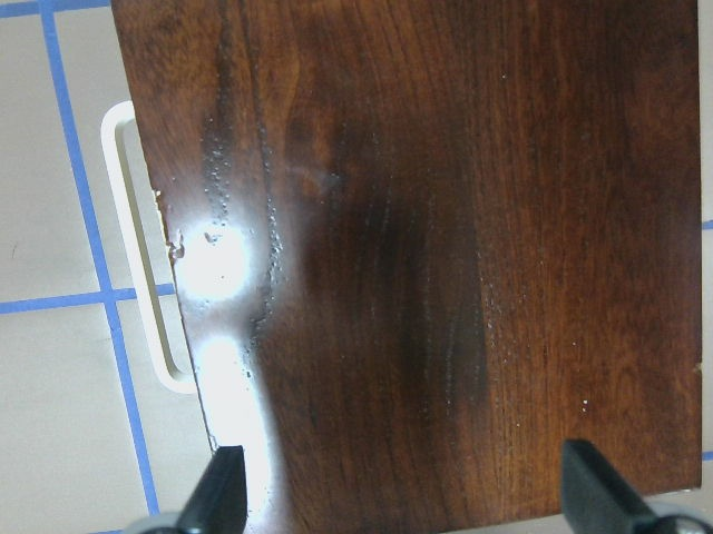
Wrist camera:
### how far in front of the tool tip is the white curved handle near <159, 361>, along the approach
Approx. 5.7 in.

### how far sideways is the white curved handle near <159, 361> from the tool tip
Roughly 5.2 in to the left for the white curved handle near <159, 361>.

